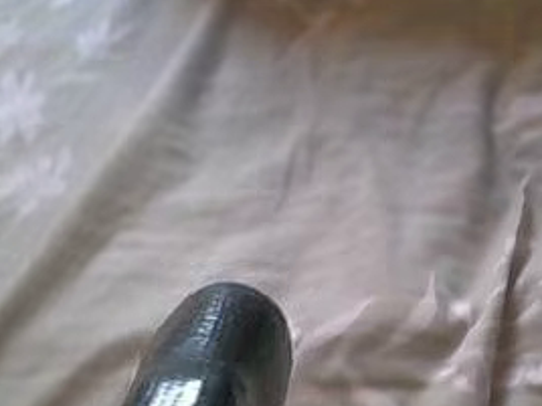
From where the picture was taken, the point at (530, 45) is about 574 mm away.
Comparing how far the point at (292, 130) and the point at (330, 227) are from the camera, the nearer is the point at (330, 227).
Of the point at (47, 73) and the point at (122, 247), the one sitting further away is the point at (47, 73).
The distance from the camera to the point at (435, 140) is 520 mm.
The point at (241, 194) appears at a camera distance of 518 mm.
